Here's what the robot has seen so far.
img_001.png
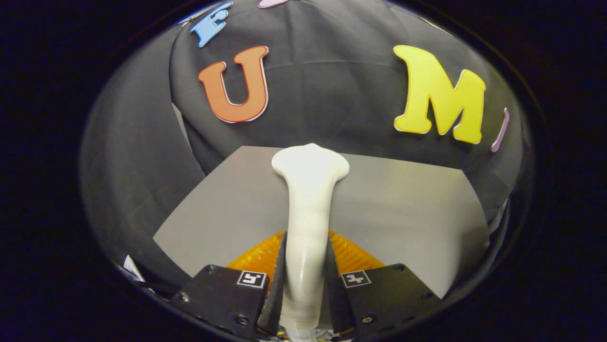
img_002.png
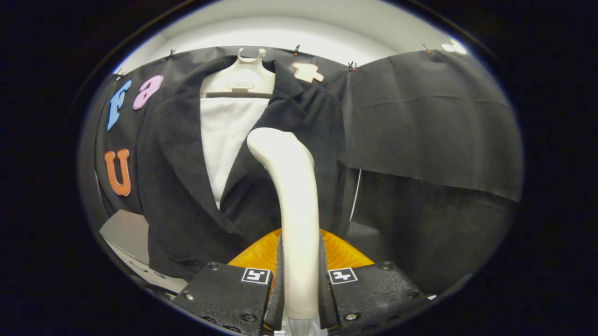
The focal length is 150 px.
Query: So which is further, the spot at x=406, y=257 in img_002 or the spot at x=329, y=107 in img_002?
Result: The spot at x=406, y=257 in img_002.
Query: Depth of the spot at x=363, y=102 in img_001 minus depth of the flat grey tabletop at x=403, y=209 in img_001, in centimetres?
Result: 20.2 cm.
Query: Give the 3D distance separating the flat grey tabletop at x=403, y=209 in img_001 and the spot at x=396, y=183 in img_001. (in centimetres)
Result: 4.2 cm.
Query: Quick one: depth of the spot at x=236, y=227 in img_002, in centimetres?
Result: 18.6 cm.
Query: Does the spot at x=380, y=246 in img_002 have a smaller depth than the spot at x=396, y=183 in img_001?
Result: No.
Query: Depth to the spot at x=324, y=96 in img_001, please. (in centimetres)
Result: 34.5 cm.
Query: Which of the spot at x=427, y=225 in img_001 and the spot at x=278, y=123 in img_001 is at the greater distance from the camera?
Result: The spot at x=278, y=123 in img_001.
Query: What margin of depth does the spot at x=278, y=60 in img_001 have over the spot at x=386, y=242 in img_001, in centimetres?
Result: 17.9 cm.
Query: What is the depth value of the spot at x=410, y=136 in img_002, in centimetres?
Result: 45.8 cm.
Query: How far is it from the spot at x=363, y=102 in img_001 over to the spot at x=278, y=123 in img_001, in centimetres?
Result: 24.8 cm.
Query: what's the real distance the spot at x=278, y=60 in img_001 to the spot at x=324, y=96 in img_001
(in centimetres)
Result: 17.7 cm.
